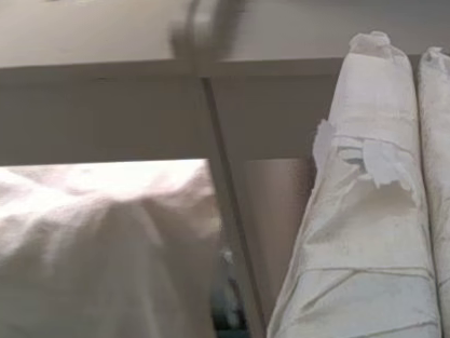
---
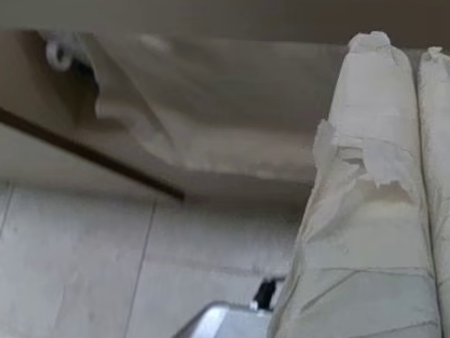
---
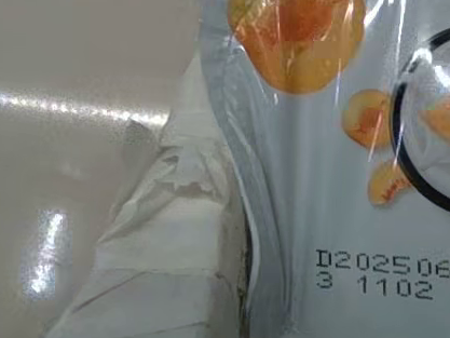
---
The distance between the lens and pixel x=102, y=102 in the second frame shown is 97.2 cm.
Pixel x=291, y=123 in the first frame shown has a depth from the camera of 55.1 cm.
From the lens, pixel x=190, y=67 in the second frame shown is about 85.4 cm away.
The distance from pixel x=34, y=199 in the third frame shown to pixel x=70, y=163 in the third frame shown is 1.2 cm.
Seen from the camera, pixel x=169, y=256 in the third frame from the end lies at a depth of 83.9 cm.
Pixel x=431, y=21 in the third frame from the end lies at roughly 50.7 cm from the camera.
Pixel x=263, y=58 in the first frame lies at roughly 50.8 cm from the camera.
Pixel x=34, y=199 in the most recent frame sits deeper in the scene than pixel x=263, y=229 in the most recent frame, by 8.0 cm.
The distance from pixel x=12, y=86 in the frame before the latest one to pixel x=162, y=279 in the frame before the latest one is 53.9 cm.
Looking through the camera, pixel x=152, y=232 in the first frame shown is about 83.2 cm away.
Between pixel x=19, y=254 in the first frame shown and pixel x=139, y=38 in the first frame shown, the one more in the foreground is pixel x=139, y=38 in the first frame shown.
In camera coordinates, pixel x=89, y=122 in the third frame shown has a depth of 18.3 cm.
